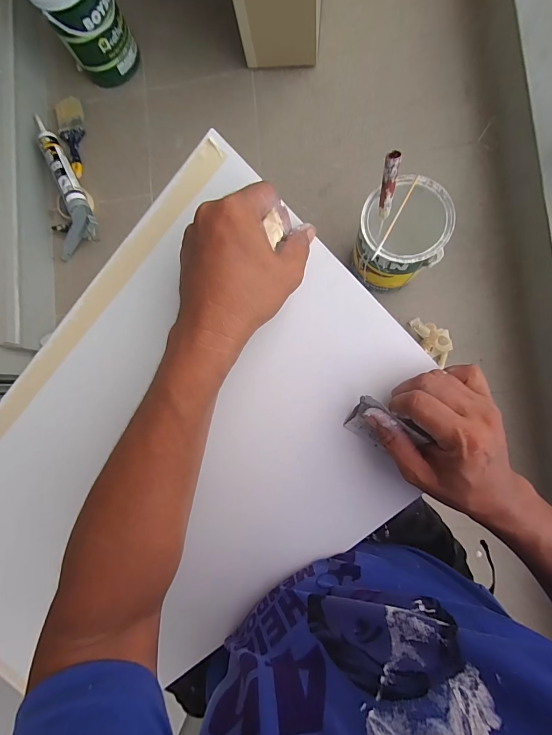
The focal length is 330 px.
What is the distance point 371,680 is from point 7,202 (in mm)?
1095

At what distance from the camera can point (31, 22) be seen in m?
0.873

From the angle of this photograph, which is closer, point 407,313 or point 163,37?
point 407,313

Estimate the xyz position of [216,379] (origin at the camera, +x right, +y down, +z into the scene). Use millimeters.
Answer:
(-42, 9, 235)

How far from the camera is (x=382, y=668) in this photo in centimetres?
23.0

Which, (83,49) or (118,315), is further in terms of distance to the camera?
(83,49)

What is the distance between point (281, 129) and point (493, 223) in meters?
0.578

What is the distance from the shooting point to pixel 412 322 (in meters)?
0.795

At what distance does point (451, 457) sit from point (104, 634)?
0.929 feet

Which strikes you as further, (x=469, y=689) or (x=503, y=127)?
(x=503, y=127)

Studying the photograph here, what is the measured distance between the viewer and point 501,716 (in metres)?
0.178

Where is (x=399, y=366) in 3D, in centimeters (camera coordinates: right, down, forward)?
(11.4, -0.1, 30.9)

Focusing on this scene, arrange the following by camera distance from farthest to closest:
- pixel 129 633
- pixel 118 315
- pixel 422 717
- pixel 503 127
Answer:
pixel 503 127 > pixel 118 315 > pixel 129 633 > pixel 422 717

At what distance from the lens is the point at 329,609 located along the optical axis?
29.4cm

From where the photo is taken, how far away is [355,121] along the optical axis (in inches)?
33.23

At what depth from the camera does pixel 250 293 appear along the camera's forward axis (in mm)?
229

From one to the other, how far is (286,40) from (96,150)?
56.3 cm

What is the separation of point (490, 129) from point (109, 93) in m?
0.997

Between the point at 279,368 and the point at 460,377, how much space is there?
0.163m

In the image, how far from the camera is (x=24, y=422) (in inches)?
14.84

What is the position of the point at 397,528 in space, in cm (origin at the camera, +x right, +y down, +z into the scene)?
(14.1, 18.7, 38.7)

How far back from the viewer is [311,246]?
300mm

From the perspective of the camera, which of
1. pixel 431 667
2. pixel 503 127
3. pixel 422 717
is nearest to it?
pixel 422 717
